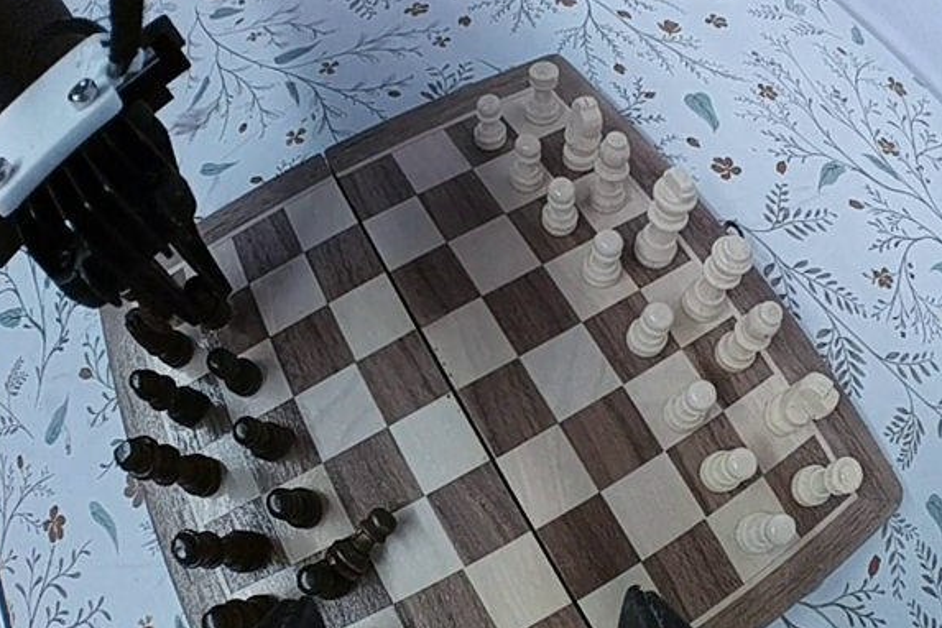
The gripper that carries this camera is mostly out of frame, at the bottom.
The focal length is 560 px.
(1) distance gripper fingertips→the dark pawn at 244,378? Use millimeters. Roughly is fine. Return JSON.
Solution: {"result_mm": 156}
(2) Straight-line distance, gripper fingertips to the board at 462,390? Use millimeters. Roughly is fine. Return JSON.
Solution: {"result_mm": 127}
